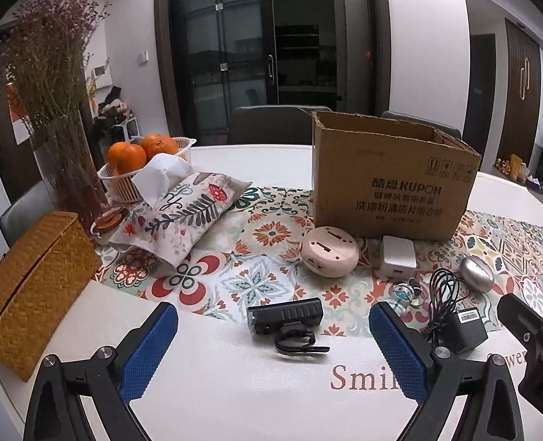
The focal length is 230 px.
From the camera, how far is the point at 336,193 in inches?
10.72

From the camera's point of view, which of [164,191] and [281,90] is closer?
[164,191]

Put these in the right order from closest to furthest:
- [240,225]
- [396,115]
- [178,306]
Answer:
[178,306] < [240,225] < [396,115]

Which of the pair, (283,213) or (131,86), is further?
(131,86)

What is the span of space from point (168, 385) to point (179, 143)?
0.577 m

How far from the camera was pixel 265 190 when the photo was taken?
44.2 cm

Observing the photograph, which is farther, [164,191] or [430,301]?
[164,191]

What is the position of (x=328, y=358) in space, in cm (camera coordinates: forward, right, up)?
(17.8, 5.2, -12.3)

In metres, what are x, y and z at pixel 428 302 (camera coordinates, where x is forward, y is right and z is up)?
(0.212, 0.181, -0.090)

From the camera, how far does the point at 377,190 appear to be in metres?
0.260

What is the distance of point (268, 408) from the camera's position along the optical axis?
0.144m

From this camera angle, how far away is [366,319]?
0.207 meters

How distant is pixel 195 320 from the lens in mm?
219

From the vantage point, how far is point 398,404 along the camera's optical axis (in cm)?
12.8

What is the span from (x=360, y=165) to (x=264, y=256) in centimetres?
16.1

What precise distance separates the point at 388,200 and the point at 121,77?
6.809 ft

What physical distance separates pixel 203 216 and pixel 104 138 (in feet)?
5.917

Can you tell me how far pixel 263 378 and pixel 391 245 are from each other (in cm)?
21.3

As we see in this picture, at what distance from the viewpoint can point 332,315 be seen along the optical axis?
0.216 meters

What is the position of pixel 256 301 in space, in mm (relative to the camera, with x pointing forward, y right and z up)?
(238, -16, -86)

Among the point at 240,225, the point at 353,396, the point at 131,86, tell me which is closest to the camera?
the point at 353,396

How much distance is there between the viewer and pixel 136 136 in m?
1.552

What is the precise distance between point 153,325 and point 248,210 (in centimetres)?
31.1
